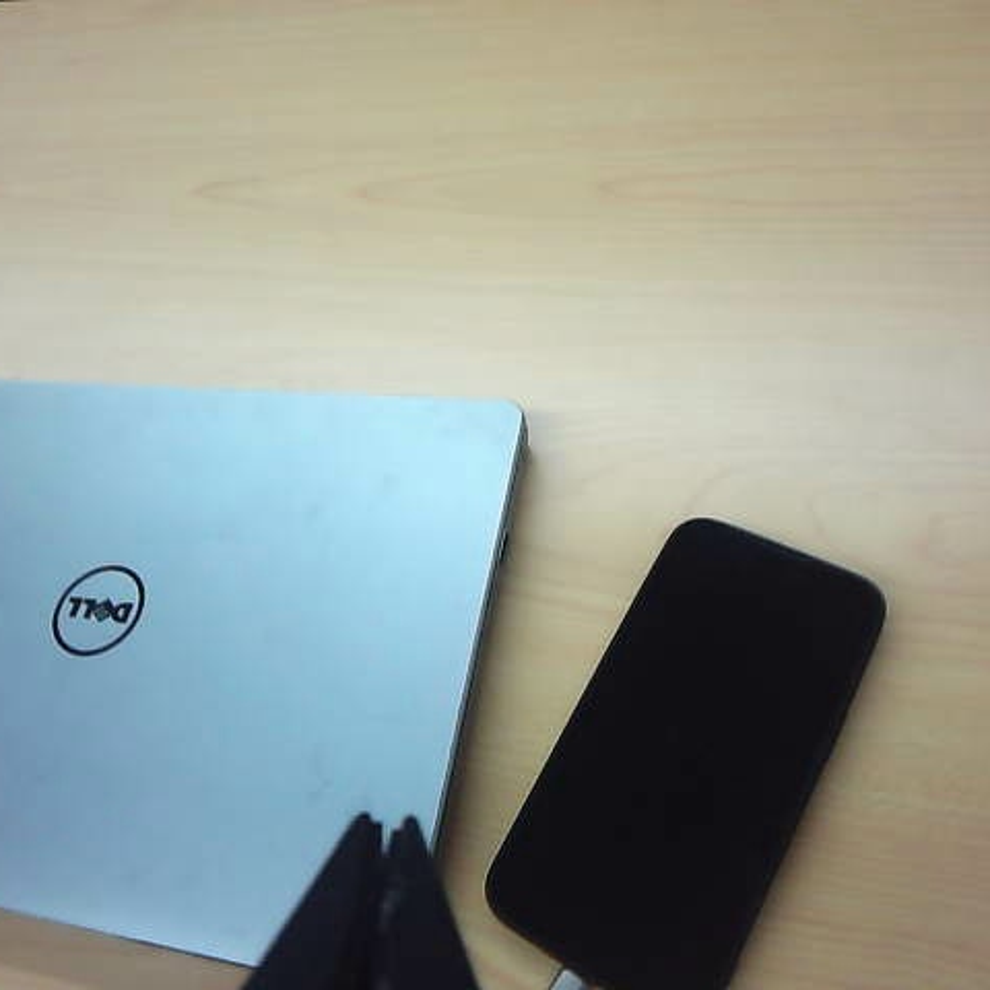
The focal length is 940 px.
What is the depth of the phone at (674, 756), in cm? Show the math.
Physical size ≈ 7.9 cm
Edges: (573, 712), (800, 812)
Size in pixels = √((800 - 573)² + (812 - 712)²) = 248 px
Distance = focal length · physical size / size in pixels = 940 · 7.9 / 248 = 29.9 cm
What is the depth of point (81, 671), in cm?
37.3
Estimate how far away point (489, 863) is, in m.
0.323
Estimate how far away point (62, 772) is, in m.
0.352
